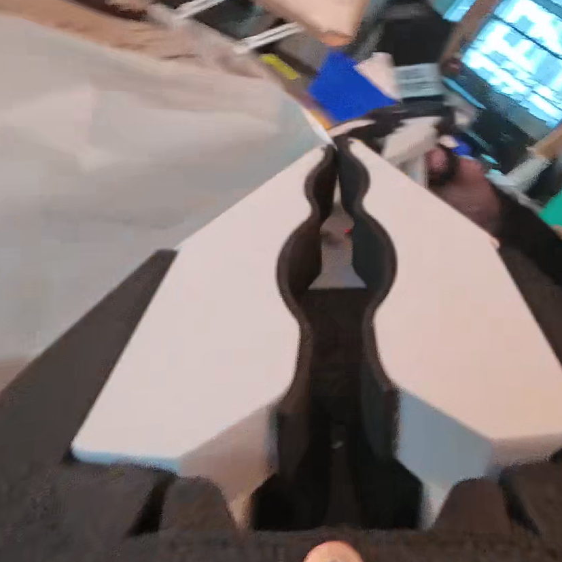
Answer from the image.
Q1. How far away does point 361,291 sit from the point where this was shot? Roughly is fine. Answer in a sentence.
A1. The estimated depth of point 361,291 from the camera is 45 centimeters.

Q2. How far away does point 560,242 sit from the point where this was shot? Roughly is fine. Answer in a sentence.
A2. The estimated depth of point 560,242 from the camera is 62 centimeters.

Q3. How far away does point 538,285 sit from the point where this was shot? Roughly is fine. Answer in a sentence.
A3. The estimated depth of point 538,285 from the camera is 8 centimeters.

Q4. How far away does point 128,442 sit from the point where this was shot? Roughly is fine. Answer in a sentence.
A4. The estimated depth of point 128,442 from the camera is 7 centimeters.

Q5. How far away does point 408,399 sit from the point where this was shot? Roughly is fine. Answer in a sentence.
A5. The estimated depth of point 408,399 from the camera is 7 centimeters.

